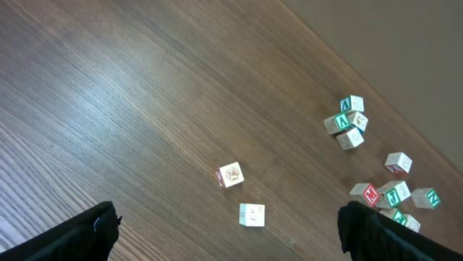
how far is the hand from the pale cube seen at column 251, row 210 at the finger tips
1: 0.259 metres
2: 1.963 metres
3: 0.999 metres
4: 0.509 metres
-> 1: 0.259 metres
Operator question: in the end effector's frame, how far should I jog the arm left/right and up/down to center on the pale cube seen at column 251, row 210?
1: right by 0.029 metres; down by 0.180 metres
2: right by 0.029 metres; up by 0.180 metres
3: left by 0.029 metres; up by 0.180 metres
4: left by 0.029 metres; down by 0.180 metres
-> 1: right by 0.029 metres; down by 0.180 metres
